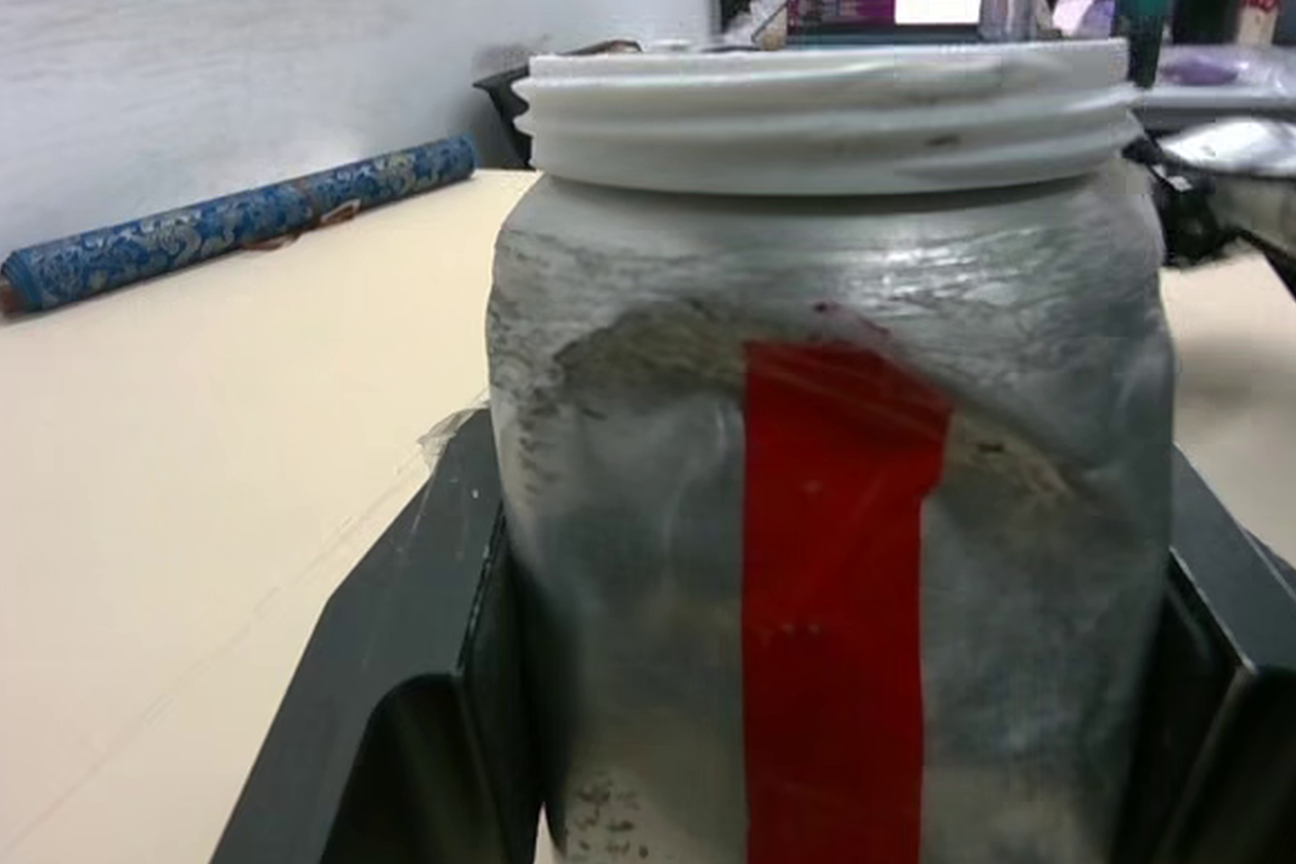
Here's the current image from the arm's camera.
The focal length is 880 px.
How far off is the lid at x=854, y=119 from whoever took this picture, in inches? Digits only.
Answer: 2
